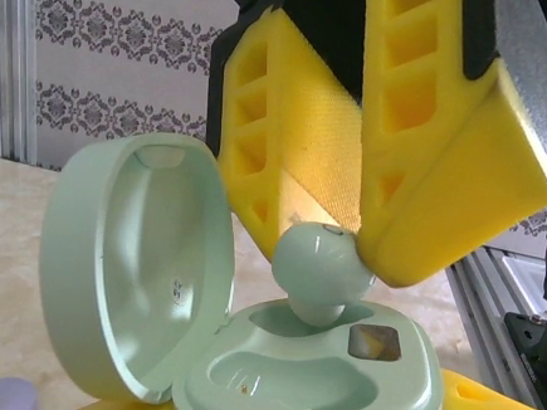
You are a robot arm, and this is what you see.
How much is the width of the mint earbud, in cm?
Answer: 1.5cm
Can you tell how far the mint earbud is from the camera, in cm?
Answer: 8.6cm
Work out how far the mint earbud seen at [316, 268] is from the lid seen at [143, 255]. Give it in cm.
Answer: 2.9cm
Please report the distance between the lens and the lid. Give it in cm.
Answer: 8.1cm
